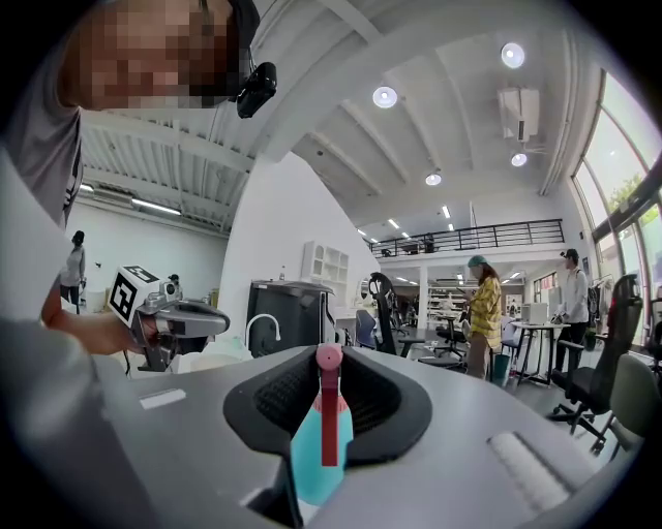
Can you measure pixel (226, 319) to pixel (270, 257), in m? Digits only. 2.199
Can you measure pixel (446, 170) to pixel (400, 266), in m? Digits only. 4.158
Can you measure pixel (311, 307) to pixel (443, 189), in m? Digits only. 6.875
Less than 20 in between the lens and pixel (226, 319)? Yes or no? yes
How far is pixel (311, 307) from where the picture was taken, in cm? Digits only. 122.0
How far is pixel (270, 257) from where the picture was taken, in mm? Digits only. 2260
